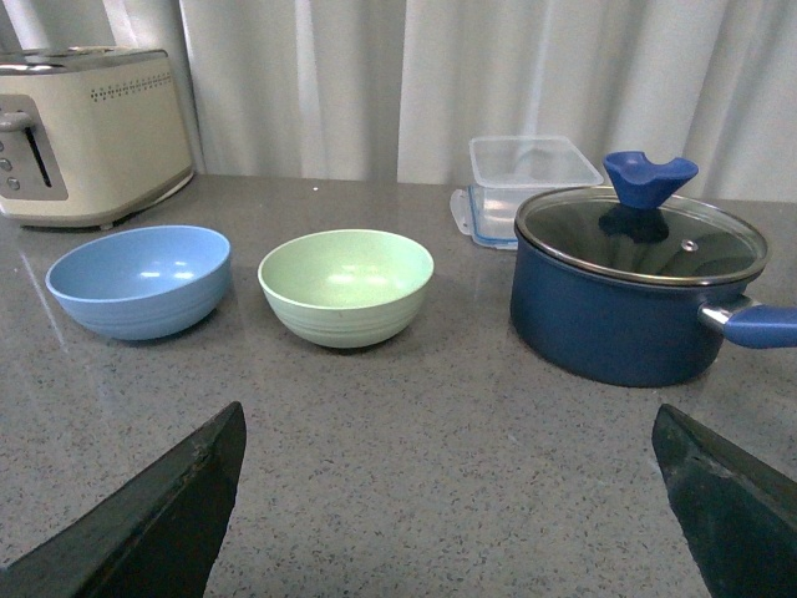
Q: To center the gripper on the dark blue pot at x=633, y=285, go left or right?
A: Right
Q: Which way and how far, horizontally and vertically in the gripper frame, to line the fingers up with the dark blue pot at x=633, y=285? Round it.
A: Right: 13 cm, down: 7 cm
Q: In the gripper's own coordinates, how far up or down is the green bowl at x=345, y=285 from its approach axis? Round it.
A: Down: 13 cm
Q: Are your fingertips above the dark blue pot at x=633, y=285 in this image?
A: No
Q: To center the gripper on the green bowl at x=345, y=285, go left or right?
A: Left
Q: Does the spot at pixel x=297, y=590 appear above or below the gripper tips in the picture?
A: Below
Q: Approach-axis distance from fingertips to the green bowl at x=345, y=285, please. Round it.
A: 31 cm
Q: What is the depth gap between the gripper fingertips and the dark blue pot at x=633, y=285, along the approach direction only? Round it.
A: 19 cm
